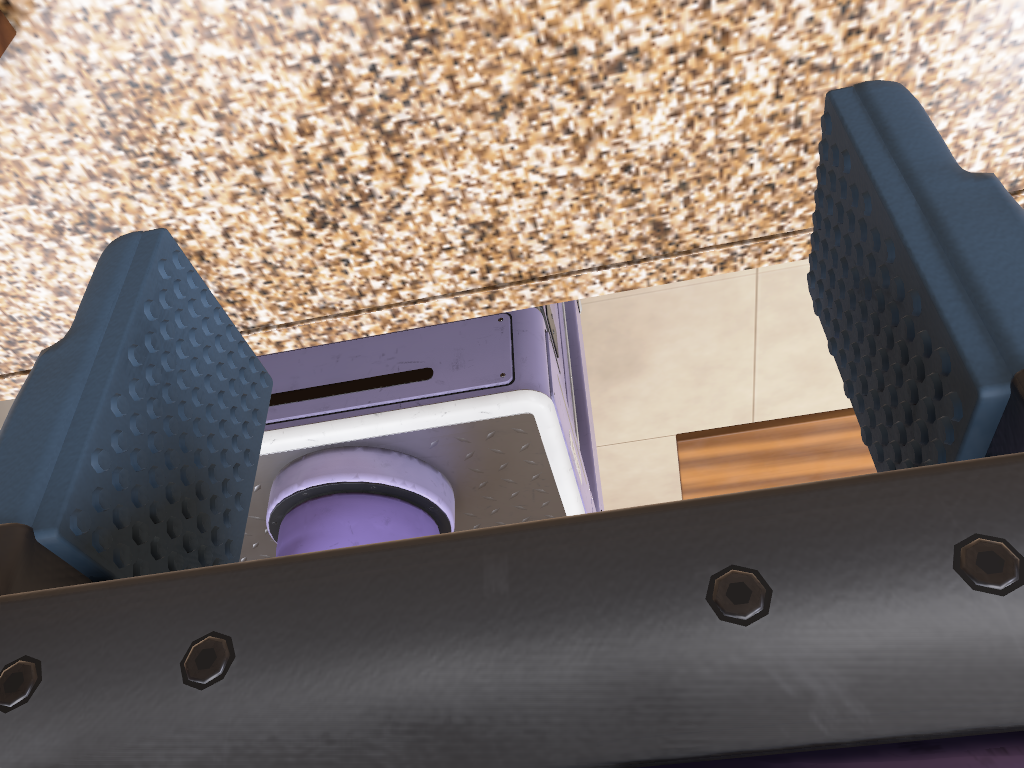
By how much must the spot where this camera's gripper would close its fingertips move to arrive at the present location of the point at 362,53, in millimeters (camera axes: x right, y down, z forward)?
(-94, -191, 392)

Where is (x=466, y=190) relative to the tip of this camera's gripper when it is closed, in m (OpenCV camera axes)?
(-0.033, -0.124, 0.478)

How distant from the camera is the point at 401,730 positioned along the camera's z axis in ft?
0.199

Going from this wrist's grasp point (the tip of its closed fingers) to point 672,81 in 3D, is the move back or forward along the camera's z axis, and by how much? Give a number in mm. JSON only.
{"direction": "forward", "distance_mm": 415}

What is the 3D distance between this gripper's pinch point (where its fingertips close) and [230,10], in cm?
45.5

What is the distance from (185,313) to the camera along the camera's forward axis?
122mm

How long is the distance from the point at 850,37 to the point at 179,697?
576 mm

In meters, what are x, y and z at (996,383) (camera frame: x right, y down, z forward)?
(0.045, 0.000, 0.076)

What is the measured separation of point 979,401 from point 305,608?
6.4 cm

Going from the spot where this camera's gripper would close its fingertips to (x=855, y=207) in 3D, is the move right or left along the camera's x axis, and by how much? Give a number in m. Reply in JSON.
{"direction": "right", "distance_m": 0.045}

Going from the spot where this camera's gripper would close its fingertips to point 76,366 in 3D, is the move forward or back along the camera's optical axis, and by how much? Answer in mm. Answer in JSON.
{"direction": "back", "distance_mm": 25}

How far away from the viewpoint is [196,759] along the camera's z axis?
63 mm

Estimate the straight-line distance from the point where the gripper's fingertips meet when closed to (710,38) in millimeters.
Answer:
459

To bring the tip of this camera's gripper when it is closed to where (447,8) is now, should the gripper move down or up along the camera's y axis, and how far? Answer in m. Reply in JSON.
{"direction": "up", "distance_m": 0.210}

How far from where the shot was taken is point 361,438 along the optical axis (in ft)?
2.563

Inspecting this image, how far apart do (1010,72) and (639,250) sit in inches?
10.86

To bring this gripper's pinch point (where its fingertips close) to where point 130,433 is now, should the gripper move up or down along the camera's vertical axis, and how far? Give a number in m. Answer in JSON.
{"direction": "down", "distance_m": 0.026}

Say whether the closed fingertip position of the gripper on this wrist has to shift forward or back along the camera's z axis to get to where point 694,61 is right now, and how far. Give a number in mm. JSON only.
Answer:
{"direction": "forward", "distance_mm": 405}

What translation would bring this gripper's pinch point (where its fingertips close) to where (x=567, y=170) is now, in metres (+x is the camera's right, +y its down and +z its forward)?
(0.042, -0.136, 0.468)

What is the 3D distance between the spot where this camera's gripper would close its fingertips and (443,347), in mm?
679
